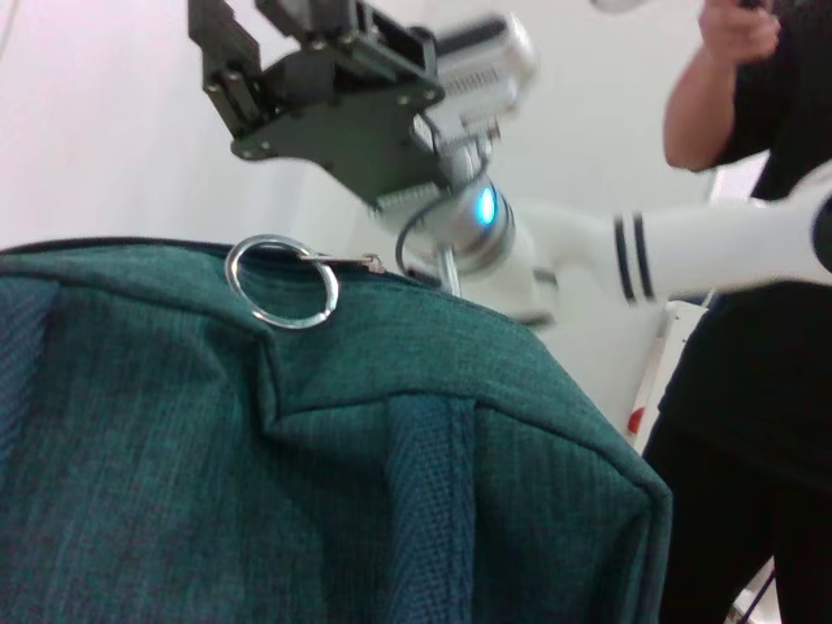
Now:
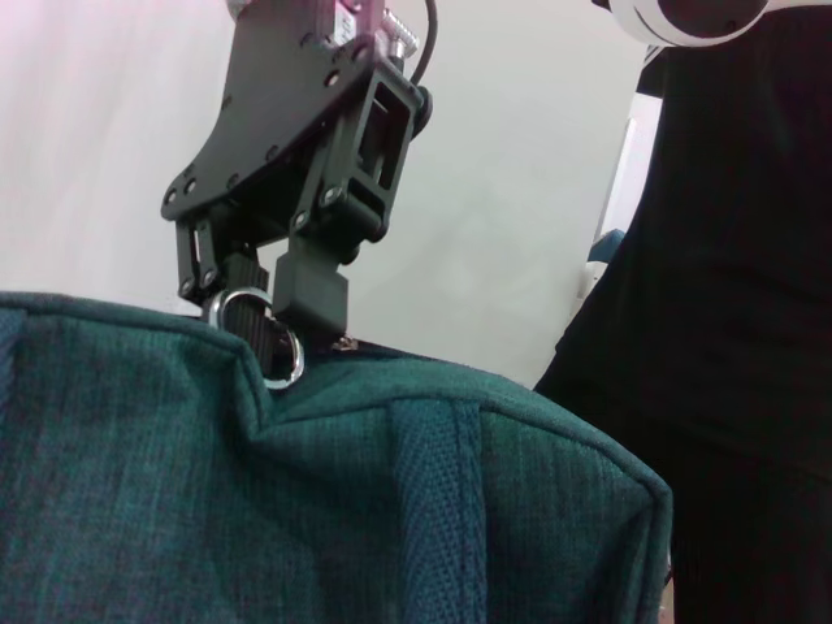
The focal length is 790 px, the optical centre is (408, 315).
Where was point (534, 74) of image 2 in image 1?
[614, 117]
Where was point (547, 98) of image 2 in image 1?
[627, 140]
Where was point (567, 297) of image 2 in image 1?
[645, 335]
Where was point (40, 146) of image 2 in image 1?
[138, 173]
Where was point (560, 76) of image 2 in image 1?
[641, 118]
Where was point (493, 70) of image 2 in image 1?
[572, 113]
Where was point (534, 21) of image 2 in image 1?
[615, 65]
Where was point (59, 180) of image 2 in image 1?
[153, 205]
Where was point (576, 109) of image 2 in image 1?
[656, 152]
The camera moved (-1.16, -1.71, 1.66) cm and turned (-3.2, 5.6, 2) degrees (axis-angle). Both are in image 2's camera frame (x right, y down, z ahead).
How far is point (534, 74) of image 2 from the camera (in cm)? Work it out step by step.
Same point in image 1: (614, 117)
Lens distortion: small
Corrected for the turn = (614, 117) rotated by (3.2, -5.6, -2) degrees = (528, 68)
Shift in x = 528 - 534 = -6 px, too small to triangulate
Depth by eye: about 148.0 cm
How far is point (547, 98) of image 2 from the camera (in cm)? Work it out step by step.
Same point in image 1: (627, 140)
Lens distortion: small
Corrected for the turn = (627, 140) rotated by (3.2, -5.6, -2) degrees = (541, 91)
Shift in y = 91 - 98 = -7 px, too small to triangulate
Depth by eye: about 148.7 cm
